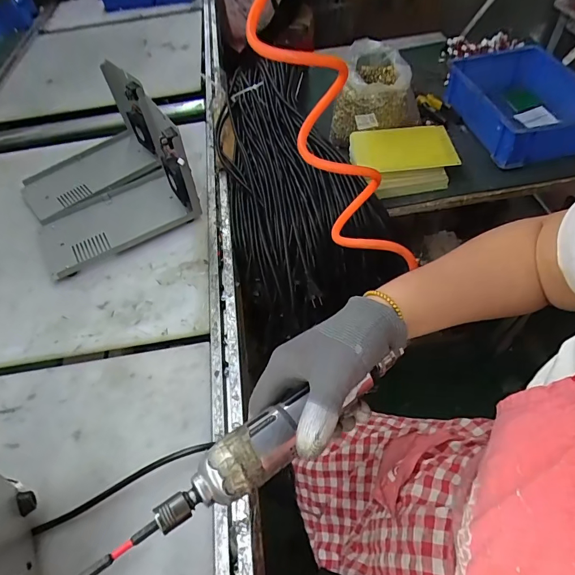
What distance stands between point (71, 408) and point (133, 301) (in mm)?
175

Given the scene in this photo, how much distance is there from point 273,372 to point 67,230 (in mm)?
573

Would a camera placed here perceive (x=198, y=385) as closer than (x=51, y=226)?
Yes

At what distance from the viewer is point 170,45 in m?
1.11

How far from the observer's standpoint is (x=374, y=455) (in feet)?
1.86

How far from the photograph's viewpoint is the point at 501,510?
0.23m

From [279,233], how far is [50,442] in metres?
0.44

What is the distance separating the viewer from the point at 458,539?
0.26 m

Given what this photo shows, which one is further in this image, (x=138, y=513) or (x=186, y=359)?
(x=186, y=359)

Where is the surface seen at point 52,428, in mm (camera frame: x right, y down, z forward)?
(-303, 181, 524)

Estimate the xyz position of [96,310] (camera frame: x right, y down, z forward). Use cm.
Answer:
(-29.7, 3.6, 63.1)

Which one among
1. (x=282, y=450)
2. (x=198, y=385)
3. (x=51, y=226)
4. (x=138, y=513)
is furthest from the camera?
(x=51, y=226)

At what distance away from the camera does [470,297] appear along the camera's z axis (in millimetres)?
356

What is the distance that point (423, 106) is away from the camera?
2.776ft

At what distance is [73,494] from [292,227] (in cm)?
48.1

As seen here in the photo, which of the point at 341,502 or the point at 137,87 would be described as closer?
the point at 341,502

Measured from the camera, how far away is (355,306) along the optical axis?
1.047 ft

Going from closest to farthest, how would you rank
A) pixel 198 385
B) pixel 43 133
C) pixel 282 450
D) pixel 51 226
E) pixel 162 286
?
pixel 282 450 → pixel 198 385 → pixel 162 286 → pixel 51 226 → pixel 43 133

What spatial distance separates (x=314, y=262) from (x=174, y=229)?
0.26 meters

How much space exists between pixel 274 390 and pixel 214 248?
0.42 metres

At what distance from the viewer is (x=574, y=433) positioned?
0.686 feet

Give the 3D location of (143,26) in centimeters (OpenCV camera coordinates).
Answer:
(-40.3, -72.9, 113.6)

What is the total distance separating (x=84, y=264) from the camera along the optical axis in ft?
2.23
